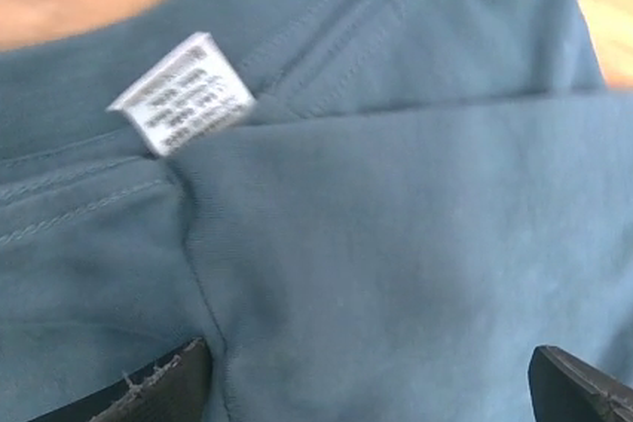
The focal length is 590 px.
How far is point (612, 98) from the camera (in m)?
0.19
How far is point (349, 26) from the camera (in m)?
0.15
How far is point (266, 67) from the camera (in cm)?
14.7
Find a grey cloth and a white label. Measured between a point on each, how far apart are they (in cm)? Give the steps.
Grey cloth: pixel (436, 202), depth ≈ 16.9 cm
White label: pixel (192, 95), depth ≈ 14.0 cm
Offset in the image plane ≈ 6.5 cm
Depth offset = 16.9 - 14.0 = 2.9 cm
Distance = √(offset in the image plane² + depth offset²) = √(6.5² + 2.9²) = 7.1 cm
